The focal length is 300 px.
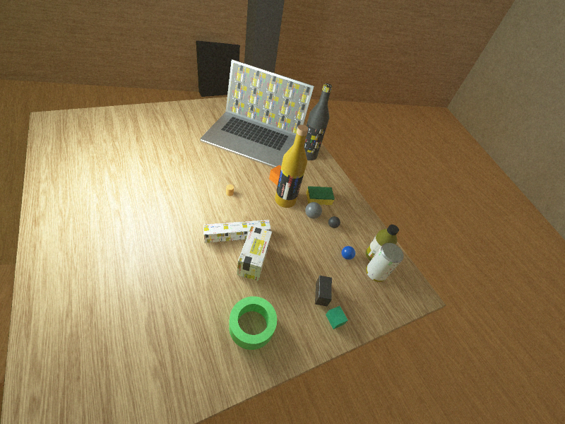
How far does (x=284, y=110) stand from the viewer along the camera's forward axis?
49.63 inches

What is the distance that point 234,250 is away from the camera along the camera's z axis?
0.901 metres

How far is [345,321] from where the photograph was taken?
30.76 inches

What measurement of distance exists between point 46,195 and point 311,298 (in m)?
0.860

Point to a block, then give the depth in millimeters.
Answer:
(336, 317), 783 millimeters

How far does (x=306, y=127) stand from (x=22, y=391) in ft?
2.878

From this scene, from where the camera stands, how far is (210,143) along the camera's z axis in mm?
1184

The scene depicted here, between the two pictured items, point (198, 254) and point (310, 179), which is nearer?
point (198, 254)

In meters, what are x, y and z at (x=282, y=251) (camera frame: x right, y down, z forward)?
(0.001, 0.121, 0.927)

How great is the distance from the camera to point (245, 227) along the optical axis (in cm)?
90.7

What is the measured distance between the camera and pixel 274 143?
124.7cm

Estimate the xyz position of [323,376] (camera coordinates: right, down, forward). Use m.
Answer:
(0.202, 0.818, 1.497)

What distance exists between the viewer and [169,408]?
0.631 meters

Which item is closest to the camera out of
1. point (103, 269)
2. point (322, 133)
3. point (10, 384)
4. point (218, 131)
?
point (10, 384)

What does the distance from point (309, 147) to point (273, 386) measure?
827mm

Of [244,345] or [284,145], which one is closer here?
[244,345]

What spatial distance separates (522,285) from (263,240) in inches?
83.72

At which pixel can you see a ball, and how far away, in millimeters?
(313, 210), 989 millimeters

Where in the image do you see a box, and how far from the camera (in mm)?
(253, 253), 813 mm

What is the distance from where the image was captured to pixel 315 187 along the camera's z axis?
3.548 feet
